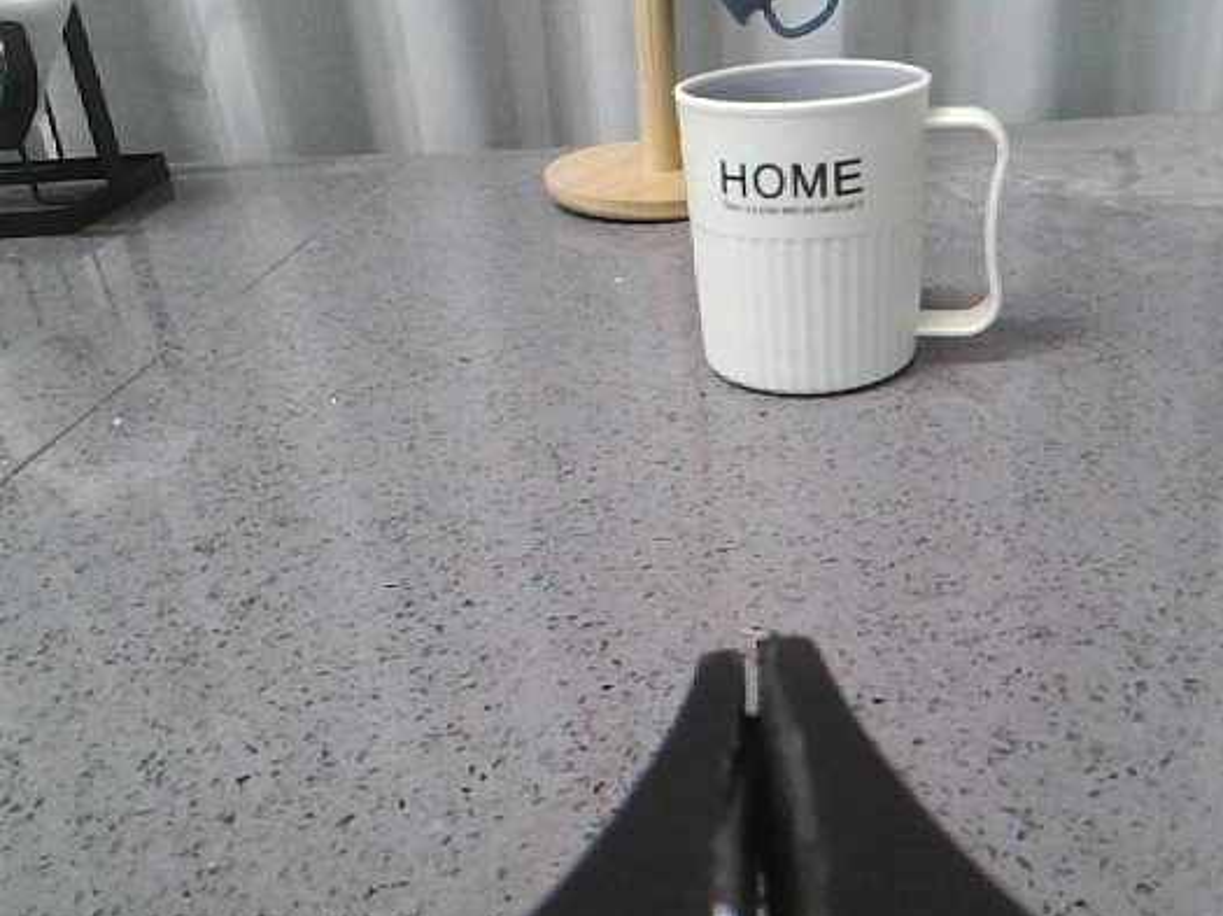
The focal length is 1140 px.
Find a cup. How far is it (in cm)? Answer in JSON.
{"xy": [804, 234], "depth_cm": 36.1}
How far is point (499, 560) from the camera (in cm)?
30.6
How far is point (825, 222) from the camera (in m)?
0.36
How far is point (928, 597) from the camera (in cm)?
28.1
